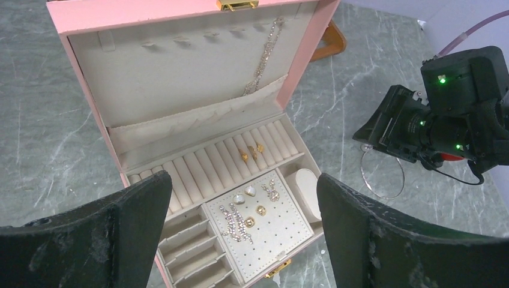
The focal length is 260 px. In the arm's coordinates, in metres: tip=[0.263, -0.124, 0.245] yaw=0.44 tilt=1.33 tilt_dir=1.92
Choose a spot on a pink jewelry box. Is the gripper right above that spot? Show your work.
Pink jewelry box: pixel (165, 54)
Where the gripper would land: (196, 218)
Error right in the image: about -0.057 m
Error up in the image: about 0.106 m
Image right, in the arm's axes = (cos(yaw), sin(yaw)) = (cos(0.44), sin(0.44)) = (0.905, 0.426)
Image up, in the arm's axes = (-sin(yaw), cos(yaw)) = (-0.426, 0.905)
Move = error right * image right + error up * image up = -0.057 * (0.905, 0.426) + 0.106 * (-0.426, 0.905) = (-0.097, 0.072) m
New position = tip + move = (0.263, -0.124) + (-0.097, 0.072) = (0.166, -0.052) m
Distance to move = sqrt((-0.097)^2 + 0.072^2) = 0.121 m
Lined up (within 0.02 m)? 0.121 >= 0.02, so no
